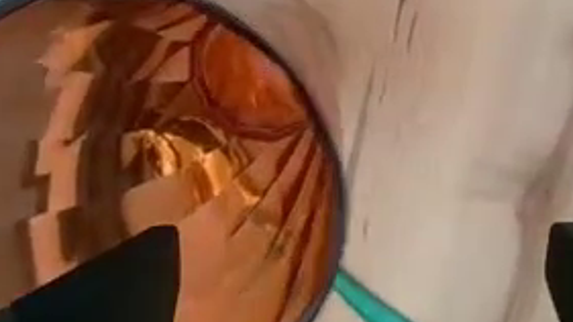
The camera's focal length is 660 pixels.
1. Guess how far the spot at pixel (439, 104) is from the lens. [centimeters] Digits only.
27.1
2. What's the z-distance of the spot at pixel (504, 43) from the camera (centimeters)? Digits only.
25.9
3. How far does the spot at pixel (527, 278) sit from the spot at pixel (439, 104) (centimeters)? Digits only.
8.9
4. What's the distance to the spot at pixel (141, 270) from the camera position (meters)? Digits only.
0.088
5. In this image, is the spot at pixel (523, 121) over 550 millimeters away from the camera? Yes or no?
No
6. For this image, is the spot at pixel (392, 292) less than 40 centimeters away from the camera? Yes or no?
Yes
